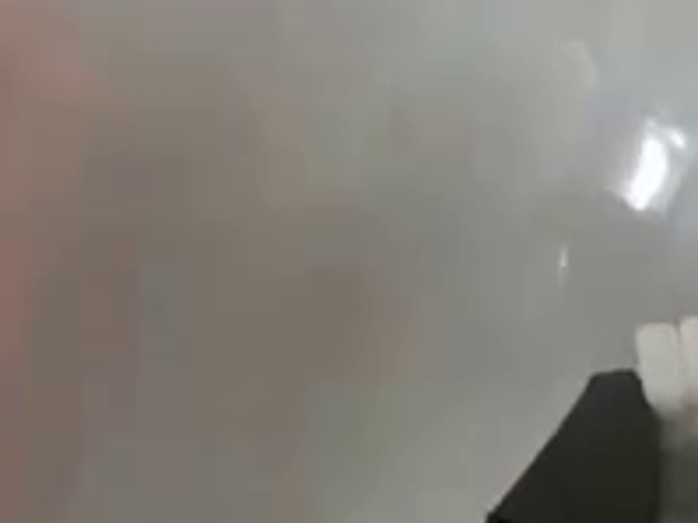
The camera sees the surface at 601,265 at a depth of 0.204 metres.
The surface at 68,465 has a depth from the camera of 0.210 metres.
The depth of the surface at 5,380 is 0.209 metres.
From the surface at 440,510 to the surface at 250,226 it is 0.061 metres.
